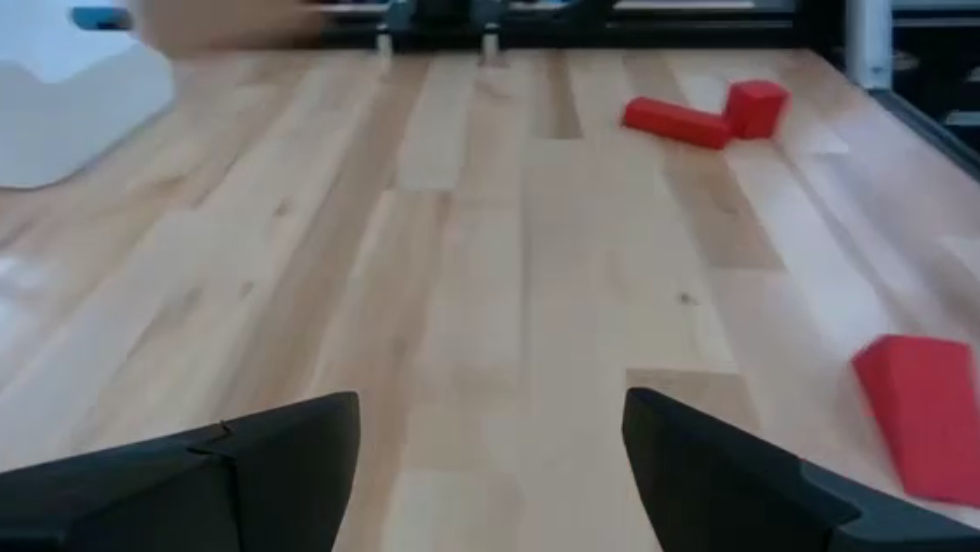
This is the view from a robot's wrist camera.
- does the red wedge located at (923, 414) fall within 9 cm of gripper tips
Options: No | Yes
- No
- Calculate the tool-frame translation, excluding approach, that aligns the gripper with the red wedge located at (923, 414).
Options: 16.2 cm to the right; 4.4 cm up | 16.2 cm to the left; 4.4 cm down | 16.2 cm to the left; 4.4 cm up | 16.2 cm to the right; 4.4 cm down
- 16.2 cm to the right; 4.4 cm down
